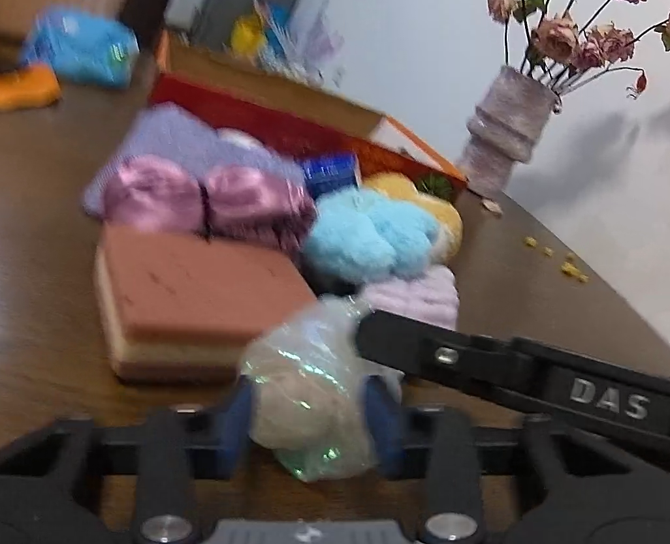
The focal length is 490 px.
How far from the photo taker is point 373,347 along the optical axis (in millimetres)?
148

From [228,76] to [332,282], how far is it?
0.388 meters

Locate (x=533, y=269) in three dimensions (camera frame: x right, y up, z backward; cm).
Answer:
(26.3, 0.3, -61.0)

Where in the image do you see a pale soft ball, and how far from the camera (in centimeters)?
(307, 400), 16.1 centimeters

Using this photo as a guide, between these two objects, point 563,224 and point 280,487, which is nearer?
point 280,487

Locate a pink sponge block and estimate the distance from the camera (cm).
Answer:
(196,302), 19.3 cm

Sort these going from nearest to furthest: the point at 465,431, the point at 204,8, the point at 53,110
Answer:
1. the point at 465,431
2. the point at 53,110
3. the point at 204,8

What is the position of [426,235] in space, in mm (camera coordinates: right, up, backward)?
(57, 22, -301)

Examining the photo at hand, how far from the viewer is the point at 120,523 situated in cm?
13.0

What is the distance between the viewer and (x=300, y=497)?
0.175 m

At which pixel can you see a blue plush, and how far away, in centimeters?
(369, 240), 28.4 centimeters

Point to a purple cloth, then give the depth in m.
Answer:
(183, 142), 0.292 m

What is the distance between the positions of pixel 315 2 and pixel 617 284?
7.943ft

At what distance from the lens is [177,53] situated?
0.525 m

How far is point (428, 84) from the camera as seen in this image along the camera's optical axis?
1457mm

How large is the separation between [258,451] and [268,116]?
11.28 inches

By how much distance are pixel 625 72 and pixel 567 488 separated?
1.031 m

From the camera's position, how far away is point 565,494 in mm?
64

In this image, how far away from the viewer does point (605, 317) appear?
0.600m

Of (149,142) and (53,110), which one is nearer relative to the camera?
(149,142)

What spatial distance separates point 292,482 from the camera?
0.591 feet
